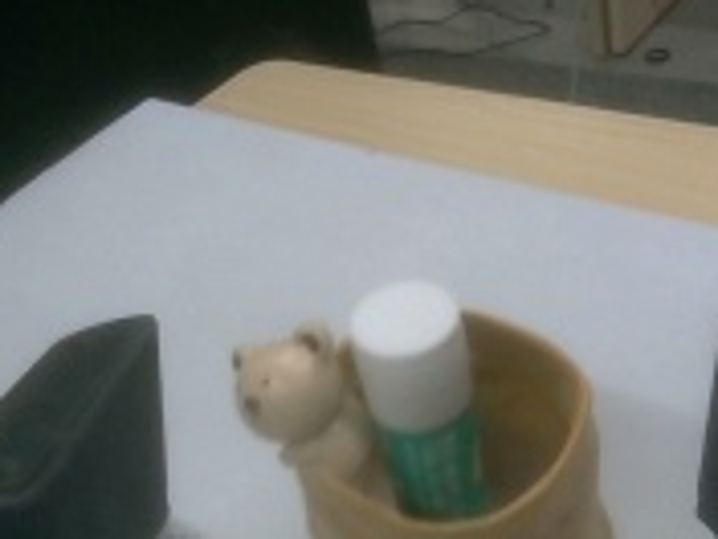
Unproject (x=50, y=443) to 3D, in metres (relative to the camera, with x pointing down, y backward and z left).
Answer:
(0.014, -0.072, 0.025)

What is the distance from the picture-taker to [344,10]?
146.6 centimetres

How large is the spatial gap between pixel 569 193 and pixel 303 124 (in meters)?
0.187

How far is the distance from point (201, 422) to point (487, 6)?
1967 mm

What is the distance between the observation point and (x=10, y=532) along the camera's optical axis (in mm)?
64

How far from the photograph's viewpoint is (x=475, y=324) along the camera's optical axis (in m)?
0.239

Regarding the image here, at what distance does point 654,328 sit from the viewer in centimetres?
33.0

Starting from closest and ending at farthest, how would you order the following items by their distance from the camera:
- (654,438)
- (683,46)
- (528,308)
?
(654,438) < (528,308) < (683,46)

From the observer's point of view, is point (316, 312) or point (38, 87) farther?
point (38, 87)

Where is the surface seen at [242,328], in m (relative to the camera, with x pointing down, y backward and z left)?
(0.026, -0.388, 0.051)

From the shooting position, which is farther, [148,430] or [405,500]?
[405,500]

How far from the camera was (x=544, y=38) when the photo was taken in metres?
1.953

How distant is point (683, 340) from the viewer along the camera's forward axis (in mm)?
322

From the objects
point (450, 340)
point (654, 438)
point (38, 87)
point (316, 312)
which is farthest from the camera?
point (38, 87)

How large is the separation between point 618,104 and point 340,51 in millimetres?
556

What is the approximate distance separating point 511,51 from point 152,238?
1.608 metres

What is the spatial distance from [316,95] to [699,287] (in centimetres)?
31.3

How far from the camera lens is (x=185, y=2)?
1.465m

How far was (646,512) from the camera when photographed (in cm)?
27.1

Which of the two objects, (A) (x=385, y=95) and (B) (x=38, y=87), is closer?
(A) (x=385, y=95)

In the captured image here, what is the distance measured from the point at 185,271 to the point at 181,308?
28mm

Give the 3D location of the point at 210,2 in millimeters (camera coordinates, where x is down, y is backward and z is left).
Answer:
(-434, -1466, 242)

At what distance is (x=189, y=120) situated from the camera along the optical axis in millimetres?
557
